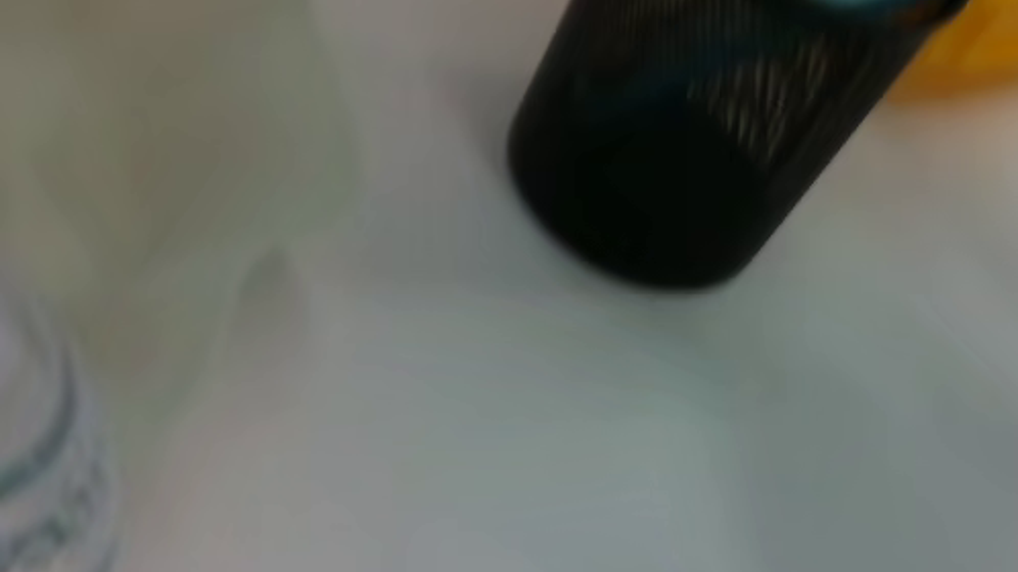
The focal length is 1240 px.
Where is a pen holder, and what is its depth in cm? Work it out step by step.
Position in the image: (698, 90)
Opposite edges: (564, 19), (837, 150)
Span in the image = √((837 − 564)² + (150 − 19)²) = 303 px
True span ≈ 7.7 cm
Depth = focal length × true span / span in the image = 1240 × 7.7 / 303 = 31.5 cm
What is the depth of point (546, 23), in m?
0.377
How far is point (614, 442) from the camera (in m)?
0.303
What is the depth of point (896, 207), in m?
0.399
